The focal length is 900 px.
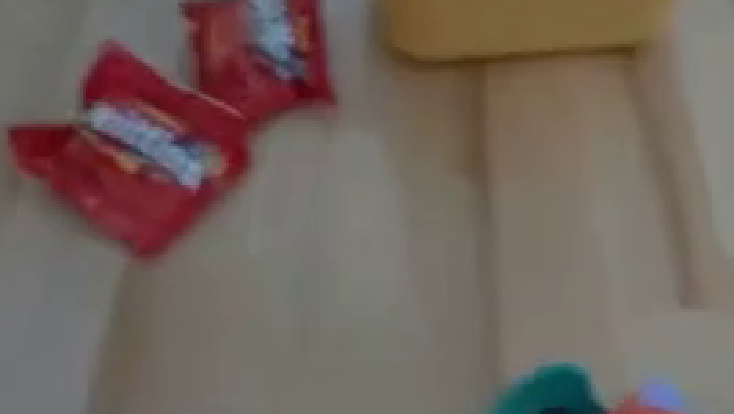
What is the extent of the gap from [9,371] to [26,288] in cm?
3.5

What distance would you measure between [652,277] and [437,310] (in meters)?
0.085

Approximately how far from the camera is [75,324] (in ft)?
1.102

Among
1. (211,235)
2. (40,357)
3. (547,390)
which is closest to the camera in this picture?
(547,390)

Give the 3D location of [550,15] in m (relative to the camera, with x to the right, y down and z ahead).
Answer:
(0.083, -0.086, 0.402)

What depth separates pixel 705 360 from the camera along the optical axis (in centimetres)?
31.0

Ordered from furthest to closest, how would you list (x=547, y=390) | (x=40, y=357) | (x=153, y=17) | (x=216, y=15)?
(x=153, y=17) > (x=216, y=15) > (x=40, y=357) > (x=547, y=390)

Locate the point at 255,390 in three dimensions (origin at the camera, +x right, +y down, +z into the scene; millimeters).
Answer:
(-36, 63, 314)

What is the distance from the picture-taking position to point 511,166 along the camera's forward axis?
1.244 ft

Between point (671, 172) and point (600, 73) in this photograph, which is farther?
point (600, 73)

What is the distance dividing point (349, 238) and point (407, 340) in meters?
0.053

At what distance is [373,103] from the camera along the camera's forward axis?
408mm

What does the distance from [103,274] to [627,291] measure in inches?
7.63

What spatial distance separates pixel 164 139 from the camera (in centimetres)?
38.5

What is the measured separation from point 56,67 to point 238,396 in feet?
0.625

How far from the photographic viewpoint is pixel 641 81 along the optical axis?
41.4 cm

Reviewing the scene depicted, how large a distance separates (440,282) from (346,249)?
0.129ft

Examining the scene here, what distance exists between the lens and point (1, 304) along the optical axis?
1.126 feet

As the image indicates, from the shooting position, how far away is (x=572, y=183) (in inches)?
14.63

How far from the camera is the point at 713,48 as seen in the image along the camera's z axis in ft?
1.413

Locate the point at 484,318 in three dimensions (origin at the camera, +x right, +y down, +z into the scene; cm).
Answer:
(4.4, 4.1, 32.8)

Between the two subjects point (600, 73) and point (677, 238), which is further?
point (600, 73)

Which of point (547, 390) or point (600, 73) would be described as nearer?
point (547, 390)
